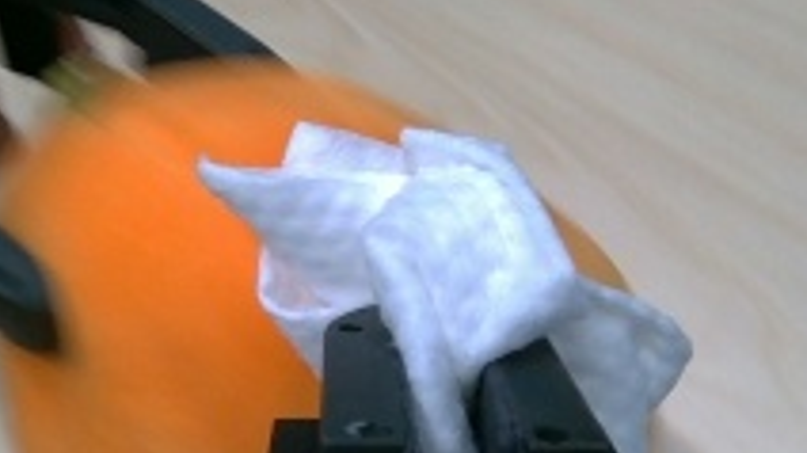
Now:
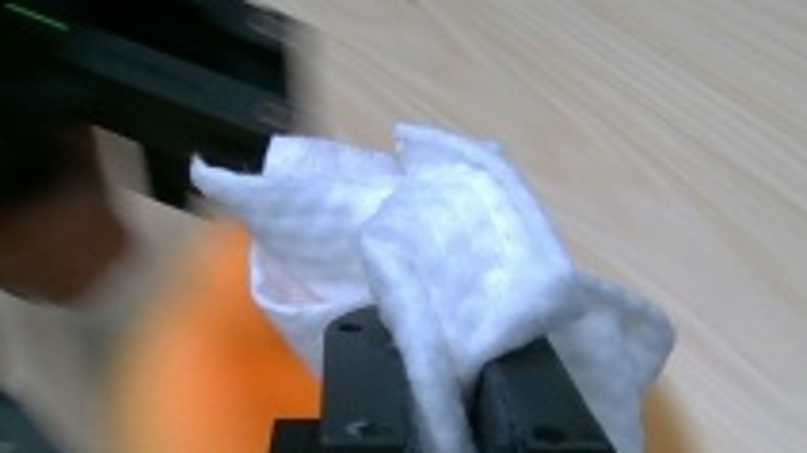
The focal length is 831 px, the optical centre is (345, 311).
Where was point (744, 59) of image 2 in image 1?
[643, 21]
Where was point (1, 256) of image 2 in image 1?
moved
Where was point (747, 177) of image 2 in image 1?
[651, 140]
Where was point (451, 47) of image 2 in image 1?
[346, 32]
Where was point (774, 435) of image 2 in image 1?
[690, 407]
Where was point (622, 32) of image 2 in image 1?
[519, 4]
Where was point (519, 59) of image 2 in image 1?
[416, 38]
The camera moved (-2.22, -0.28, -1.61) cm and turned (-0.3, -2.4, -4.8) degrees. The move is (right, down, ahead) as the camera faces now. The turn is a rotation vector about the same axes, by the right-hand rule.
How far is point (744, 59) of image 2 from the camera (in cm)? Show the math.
Same point in image 1: (643, 21)
Lens distortion: small
Without the rotation = (643, 21) rotated by (0.3, 2.4, 4.8) degrees = (707, 39)
Parallax in x = 707 - 744 = -37 px
Pixels from centre = 707 - 345 = 362 px
Depth = (focal length × move right - pixels from centre × move ahead) / parallax = (831 × (-2.22) - 362 × (-1.61)) / (-37) = (-1844.82 - (-582.82)) / (-37) = -1262 / (-37) = 34.1 cm
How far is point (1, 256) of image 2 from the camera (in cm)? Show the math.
Same point in image 1: it moved, so can't triangulate
Depth ≈ 19.4 cm
